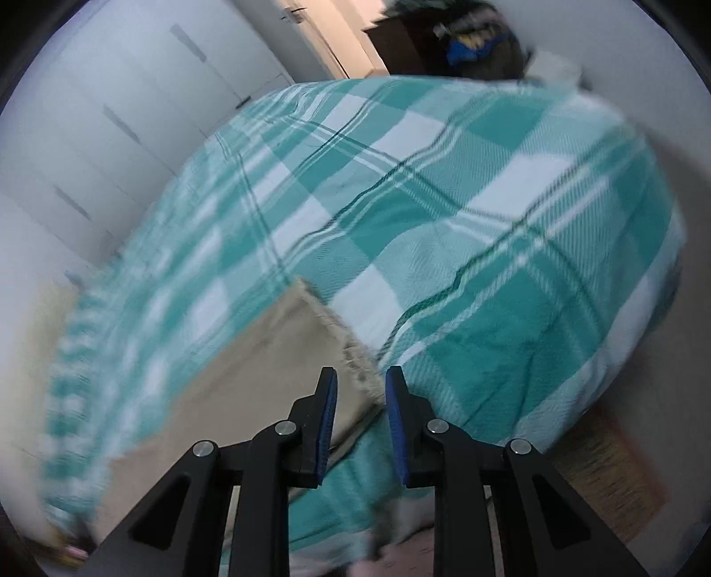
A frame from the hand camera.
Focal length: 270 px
Straight-line distance, the pants at (x=350, y=350) to the point at (x=202, y=181): 86.8 centimetres.
The distance between the camera and the pants at (x=350, y=350) comes out to 17.3 centimetres.
Of the point at (x=305, y=423) and the point at (x=508, y=244), the camera is closer to the point at (x=305, y=423).
The range from the camera to the point at (x=139, y=244) is 95.4 centimetres.
The actual distance between the point at (x=479, y=404) and the point at (x=275, y=412) is close to 14.7 centimetres.
